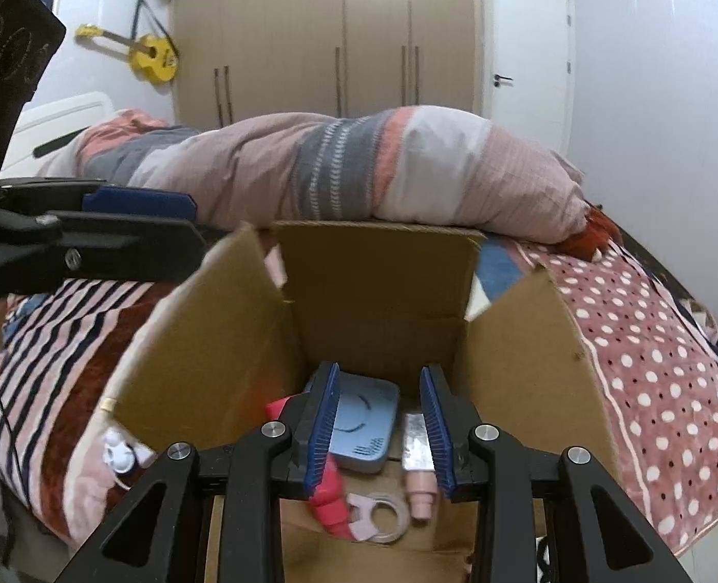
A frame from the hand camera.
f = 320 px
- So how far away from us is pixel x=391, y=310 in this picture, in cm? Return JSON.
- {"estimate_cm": 21.7}
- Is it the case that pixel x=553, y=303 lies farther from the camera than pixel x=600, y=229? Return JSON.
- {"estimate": false}
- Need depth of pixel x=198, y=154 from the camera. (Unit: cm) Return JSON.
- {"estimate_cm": 55.2}
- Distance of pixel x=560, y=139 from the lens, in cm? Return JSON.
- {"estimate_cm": 218.3}
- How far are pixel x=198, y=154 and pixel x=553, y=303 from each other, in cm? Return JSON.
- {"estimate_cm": 66.5}
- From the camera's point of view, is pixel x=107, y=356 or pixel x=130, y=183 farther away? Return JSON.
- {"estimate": "pixel x=130, y=183"}
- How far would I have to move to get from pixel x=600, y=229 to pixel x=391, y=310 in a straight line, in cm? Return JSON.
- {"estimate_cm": 58.2}
